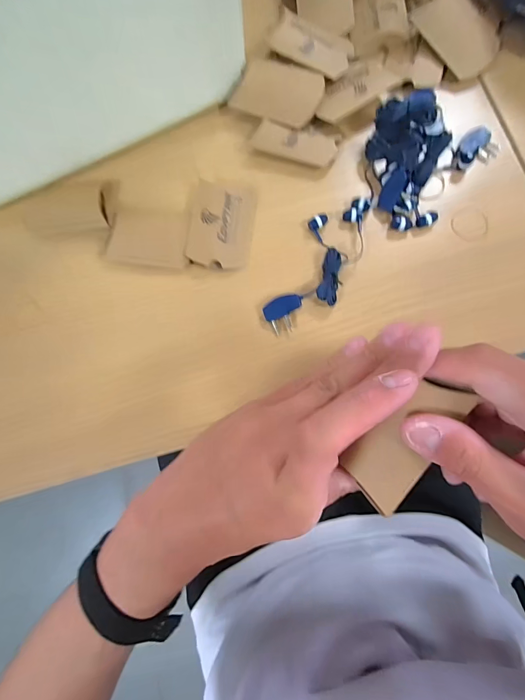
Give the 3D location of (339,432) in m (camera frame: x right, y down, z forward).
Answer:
(0.030, 0.032, 0.134)

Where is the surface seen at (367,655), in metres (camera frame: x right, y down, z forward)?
(0.089, 0.260, 0.297)

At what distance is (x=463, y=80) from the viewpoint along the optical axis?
0.358 m

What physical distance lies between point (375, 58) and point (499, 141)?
0.512 feet

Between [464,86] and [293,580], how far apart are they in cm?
54.8

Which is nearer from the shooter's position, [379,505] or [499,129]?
[379,505]

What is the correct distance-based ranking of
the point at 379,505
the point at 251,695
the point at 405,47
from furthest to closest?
the point at 405,47 > the point at 251,695 > the point at 379,505

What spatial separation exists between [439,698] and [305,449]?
0.265 m

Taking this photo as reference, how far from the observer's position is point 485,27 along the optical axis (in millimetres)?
345

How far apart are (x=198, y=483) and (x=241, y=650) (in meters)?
0.292

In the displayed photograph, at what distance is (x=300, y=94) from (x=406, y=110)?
10.4cm

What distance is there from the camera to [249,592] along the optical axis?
394 millimetres

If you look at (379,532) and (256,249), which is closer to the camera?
(256,249)

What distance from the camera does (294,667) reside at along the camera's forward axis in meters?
0.317

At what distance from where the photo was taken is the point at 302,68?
35.2cm

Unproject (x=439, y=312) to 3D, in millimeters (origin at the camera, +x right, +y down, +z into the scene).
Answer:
(157, -33, 309)

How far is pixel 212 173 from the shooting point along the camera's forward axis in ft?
1.123

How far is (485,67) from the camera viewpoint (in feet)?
1.171

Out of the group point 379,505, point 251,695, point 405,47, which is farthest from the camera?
point 405,47

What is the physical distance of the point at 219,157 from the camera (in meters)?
0.346

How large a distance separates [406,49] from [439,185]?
0.497 ft

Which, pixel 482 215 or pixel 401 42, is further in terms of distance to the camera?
pixel 401 42

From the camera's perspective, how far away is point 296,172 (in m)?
0.345
